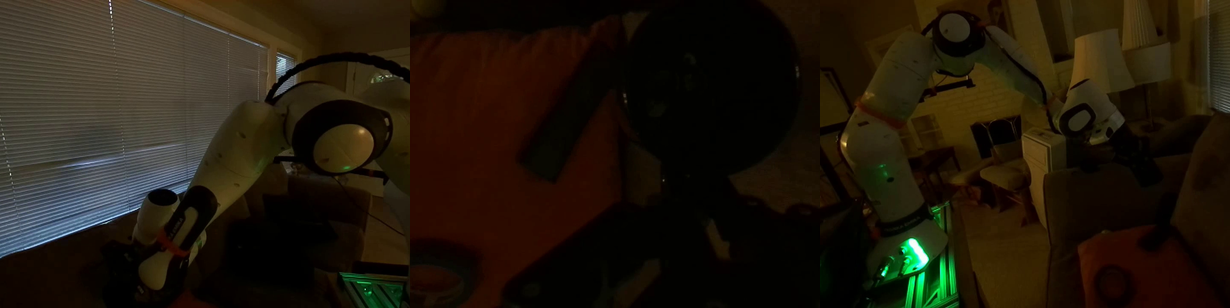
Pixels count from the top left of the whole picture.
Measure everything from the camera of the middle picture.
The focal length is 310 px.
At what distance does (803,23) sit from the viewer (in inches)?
12.39

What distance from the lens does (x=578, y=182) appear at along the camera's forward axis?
465mm

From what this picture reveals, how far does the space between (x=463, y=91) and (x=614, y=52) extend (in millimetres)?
199

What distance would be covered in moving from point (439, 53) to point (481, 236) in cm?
22.0

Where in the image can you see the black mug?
(723, 107)

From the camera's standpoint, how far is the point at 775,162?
34.2 cm

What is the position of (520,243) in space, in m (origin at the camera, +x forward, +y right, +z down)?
(0.444, -0.130, 0.125)

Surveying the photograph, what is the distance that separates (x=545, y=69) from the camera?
400 millimetres

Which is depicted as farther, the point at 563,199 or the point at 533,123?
the point at 563,199

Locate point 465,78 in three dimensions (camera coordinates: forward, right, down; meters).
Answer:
(0.367, -0.168, -0.085)

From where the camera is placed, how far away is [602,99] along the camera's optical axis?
1.451 feet

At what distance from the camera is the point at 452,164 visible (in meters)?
0.371

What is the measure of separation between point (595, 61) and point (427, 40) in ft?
0.632

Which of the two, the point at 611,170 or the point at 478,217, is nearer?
the point at 478,217

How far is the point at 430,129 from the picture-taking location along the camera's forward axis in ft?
1.170

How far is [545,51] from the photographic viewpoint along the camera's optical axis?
401 millimetres

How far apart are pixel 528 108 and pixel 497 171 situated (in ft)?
0.280

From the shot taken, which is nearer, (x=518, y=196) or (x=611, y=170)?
(x=518, y=196)
